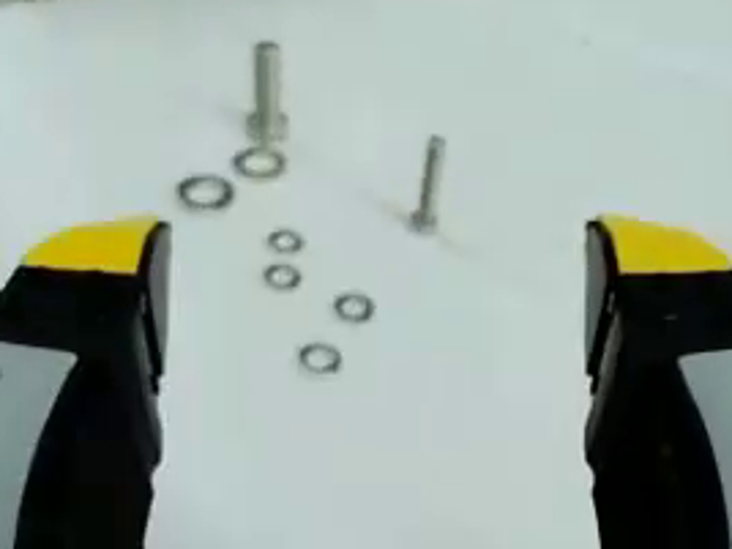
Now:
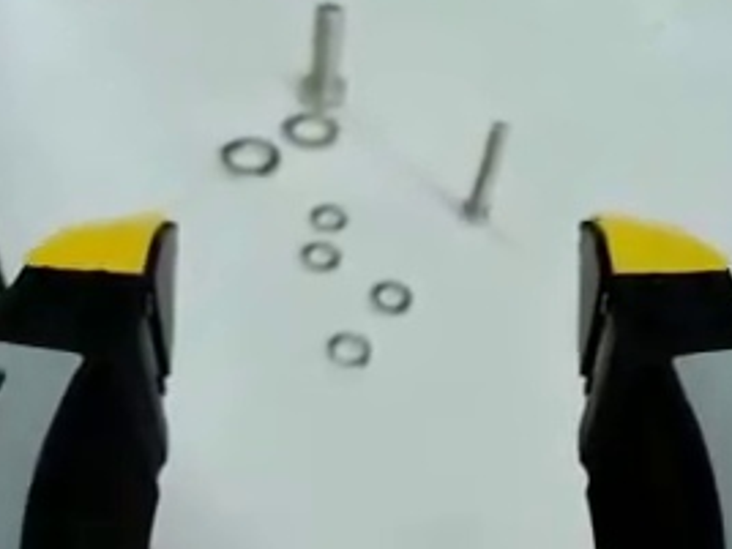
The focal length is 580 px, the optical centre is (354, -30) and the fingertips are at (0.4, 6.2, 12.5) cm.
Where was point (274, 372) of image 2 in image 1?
[249, 384]
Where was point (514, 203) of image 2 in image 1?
[460, 212]
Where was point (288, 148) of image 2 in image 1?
[240, 182]
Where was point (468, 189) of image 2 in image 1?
[415, 203]
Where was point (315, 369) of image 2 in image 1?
[288, 378]
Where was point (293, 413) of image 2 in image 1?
[270, 421]
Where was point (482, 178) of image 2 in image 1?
[426, 191]
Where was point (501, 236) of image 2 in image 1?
[450, 243]
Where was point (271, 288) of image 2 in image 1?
[239, 308]
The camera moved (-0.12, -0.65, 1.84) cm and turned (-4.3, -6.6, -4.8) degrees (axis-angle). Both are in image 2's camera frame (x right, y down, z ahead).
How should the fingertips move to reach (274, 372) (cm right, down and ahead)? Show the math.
Same point in image 1: (249, 384)
Lens distortion: too large to triangulate
Depth by eye: about 18.5 cm
Right of the camera: about -3.1 cm
Down from the camera: about 15.7 cm
From the fingertips = (right, down, depth) - fingertips = (-3.1, 15.7, 18.5) - (0.4, 6.2, 12.5) = (-3.5, 9.5, 6.0) cm
Is that point where the fingertips would close? no
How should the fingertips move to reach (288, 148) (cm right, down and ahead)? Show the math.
Same point in image 1: (240, 182)
Lens distortion: too large to triangulate
Depth by eye: about 32.4 cm
Right of the camera: about -3.8 cm
Down from the camera: about 10.4 cm
From the fingertips = (right, down, depth) - fingertips = (-3.8, 10.4, 32.4) - (0.4, 6.2, 12.5) = (-4.2, 4.2, 19.9) cm
Is that point where the fingertips would close? no
